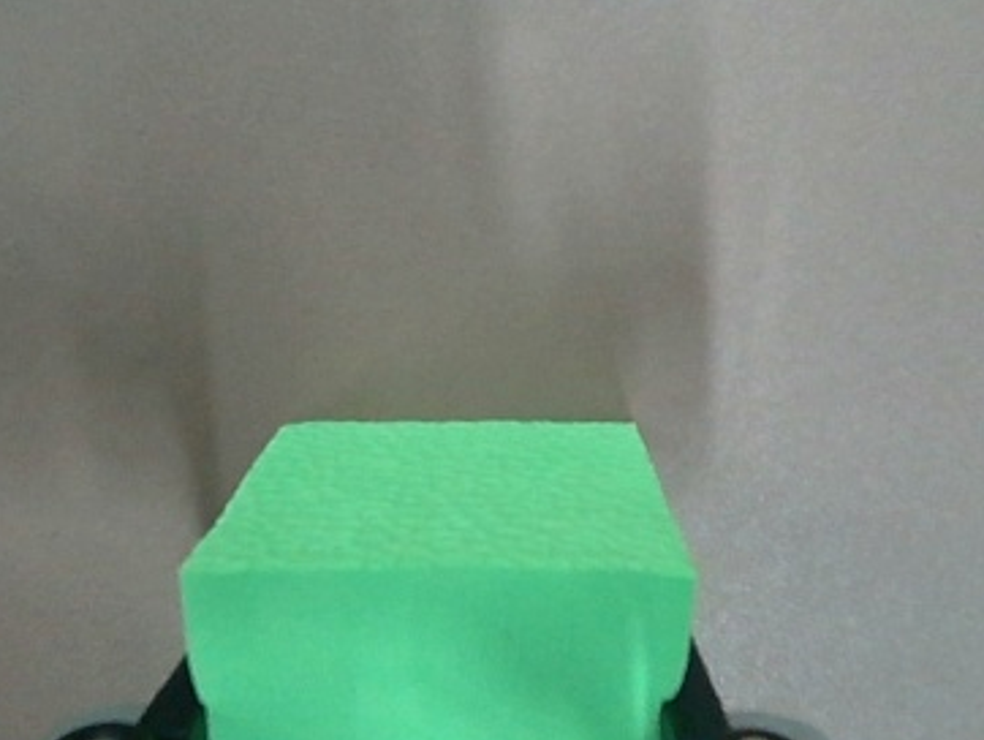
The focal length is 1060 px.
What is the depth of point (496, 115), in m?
0.169
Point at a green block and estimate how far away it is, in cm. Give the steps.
Pixel: (438, 610)
Endpoints: (197, 682), (675, 682)
Size in pixels = 675 - 197 = 478 px
True size ≈ 5.6 cm
Depth = focal length * true size / size in pixels = 1060 * 5.6 / 478 = 12.4 cm
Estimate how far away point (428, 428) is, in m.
0.173
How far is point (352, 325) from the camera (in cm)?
17.5
